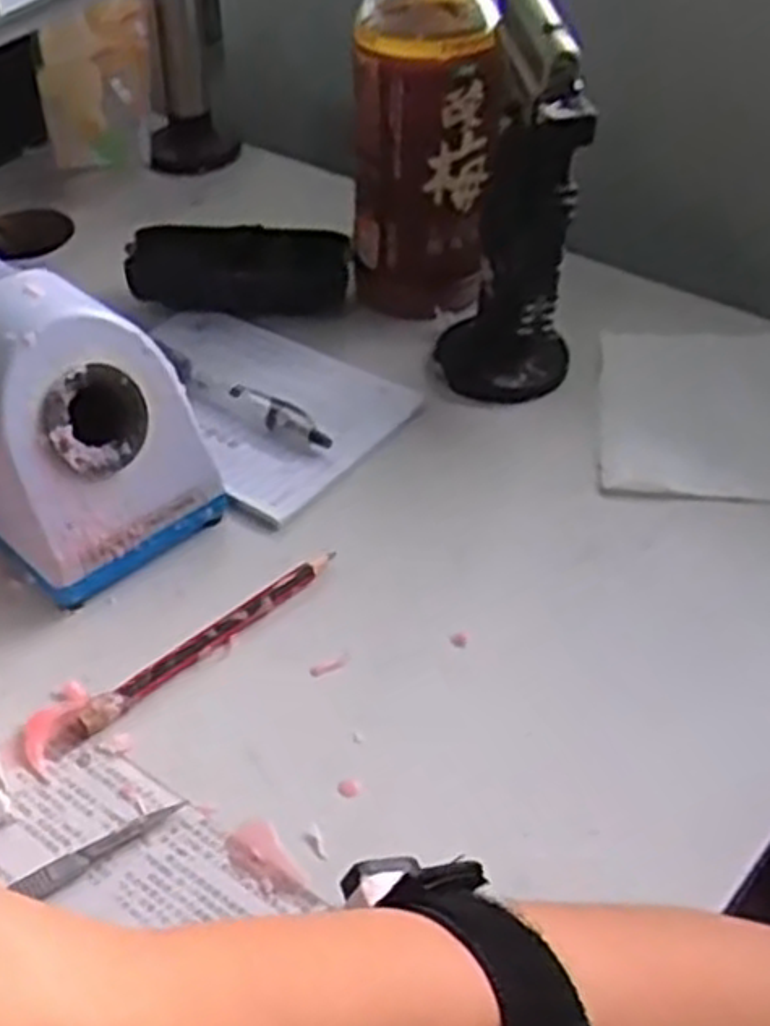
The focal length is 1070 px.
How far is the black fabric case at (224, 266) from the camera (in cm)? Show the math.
Edges: (124, 271), (349, 271)
True size ≈ 11.5 cm
Size in the image = 349 − 124 = 225 px
Distance = focal length × true size ÷ size in the image = 1070 × 11.5 ÷ 225 = 54.7 cm
